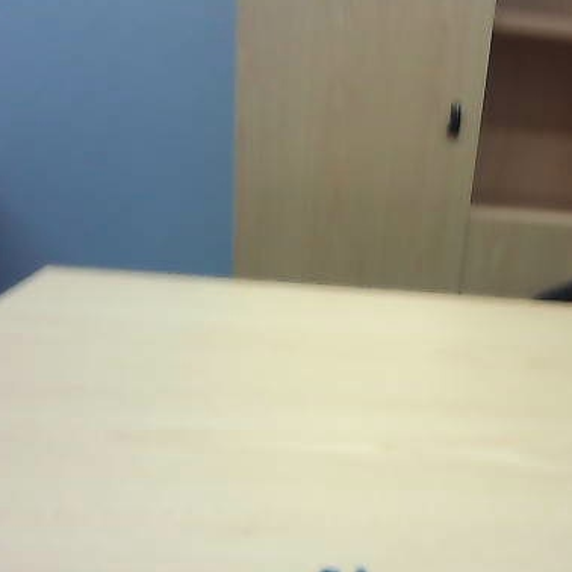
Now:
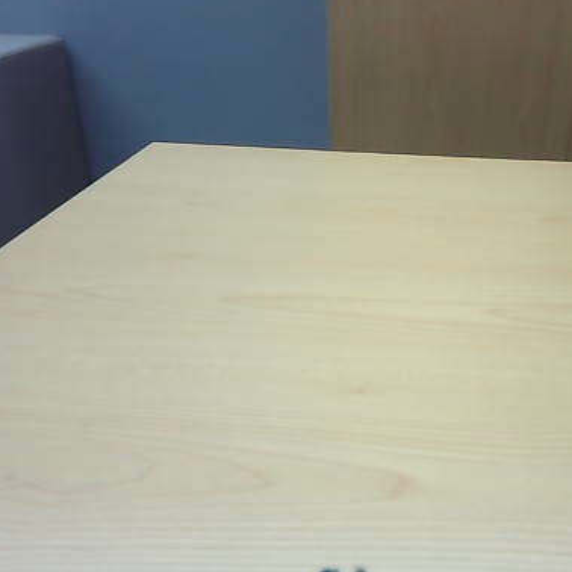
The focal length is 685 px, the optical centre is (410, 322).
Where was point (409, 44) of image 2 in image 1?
[312, 180]
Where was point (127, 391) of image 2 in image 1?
out of view
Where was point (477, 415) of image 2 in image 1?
[363, 554]
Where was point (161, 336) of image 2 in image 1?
[40, 477]
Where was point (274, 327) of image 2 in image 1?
[162, 465]
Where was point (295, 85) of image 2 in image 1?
[200, 209]
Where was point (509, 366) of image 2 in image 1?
[395, 503]
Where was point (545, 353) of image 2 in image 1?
[430, 488]
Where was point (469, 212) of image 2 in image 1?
[364, 345]
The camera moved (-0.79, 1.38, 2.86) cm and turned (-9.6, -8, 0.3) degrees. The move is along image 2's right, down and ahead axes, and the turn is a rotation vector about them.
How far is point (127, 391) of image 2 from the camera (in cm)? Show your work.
In image 1: out of view, so can't triangulate
Depth by eye ≈ 41.1 cm
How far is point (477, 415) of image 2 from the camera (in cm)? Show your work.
In image 1: (363, 554)
Lens distortion: small
Without the rotation = (363, 554) rotated by (9.6, 8, -0.3) degrees = (460, 432)
Parallax in x = 460 - 477 = -17 px
Pixels from centre = 460 - 410 = 50 px
Depth = (focal length * move right - pixels from centre * move ahead) / parallax = (685 * (-0.79) - 50 * 2.86) / (-17) = (-541.15 - 143) / (-17) = -684.15 / (-17) = 40.2 cm
